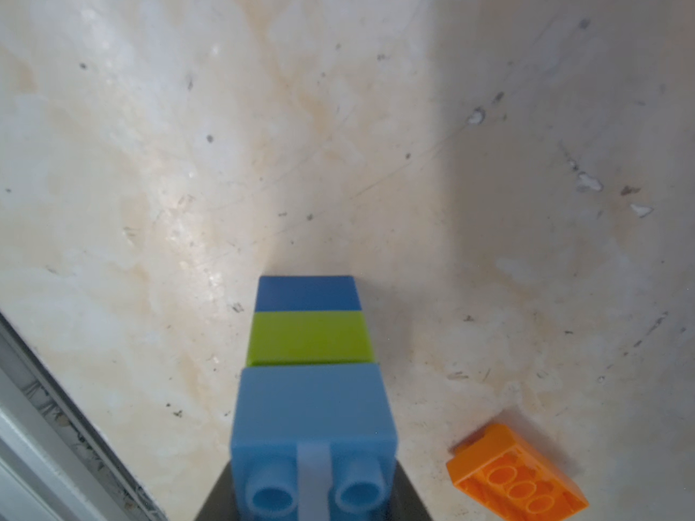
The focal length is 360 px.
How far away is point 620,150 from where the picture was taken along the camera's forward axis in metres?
0.11

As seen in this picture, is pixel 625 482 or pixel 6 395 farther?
pixel 625 482

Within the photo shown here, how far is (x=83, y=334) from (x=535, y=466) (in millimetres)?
179

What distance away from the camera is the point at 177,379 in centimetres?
12.6

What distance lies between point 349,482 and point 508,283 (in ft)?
0.28

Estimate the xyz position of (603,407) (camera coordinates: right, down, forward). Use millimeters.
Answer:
(105, 57, 160)

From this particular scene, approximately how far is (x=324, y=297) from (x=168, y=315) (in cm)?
5.4

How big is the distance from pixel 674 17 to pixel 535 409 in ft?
0.42

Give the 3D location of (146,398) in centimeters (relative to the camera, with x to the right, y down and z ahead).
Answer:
(-7.6, 4.8, 12.9)

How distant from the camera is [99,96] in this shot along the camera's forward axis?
8.3cm

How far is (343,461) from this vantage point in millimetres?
67

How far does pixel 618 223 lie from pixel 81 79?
0.15 m

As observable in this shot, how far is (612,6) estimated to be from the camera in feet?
0.30

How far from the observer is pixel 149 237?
0.10 meters

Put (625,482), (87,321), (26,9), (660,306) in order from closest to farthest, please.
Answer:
(26,9) < (87,321) < (660,306) < (625,482)

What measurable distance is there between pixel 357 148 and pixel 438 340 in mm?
71

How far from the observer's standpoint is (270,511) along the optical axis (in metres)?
0.07

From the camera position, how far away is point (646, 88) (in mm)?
101

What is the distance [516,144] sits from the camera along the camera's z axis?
10.3 cm

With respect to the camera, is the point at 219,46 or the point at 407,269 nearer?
the point at 219,46

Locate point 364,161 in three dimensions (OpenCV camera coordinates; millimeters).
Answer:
(4, -25, 99)

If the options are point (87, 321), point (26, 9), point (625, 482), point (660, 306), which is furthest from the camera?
point (625, 482)

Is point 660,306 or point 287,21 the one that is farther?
point 660,306
